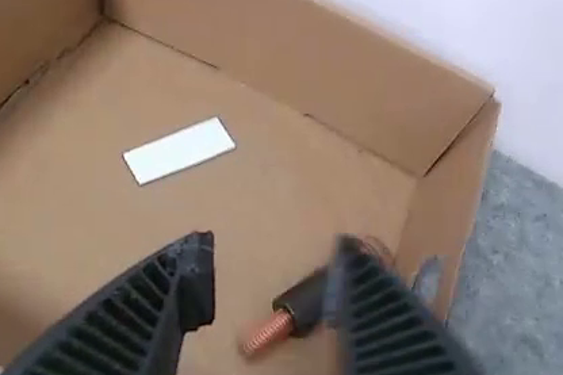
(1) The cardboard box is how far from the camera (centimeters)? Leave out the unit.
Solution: 28.7
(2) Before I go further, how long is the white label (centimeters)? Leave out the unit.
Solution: 5.0
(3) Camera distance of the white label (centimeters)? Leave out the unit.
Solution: 27.6
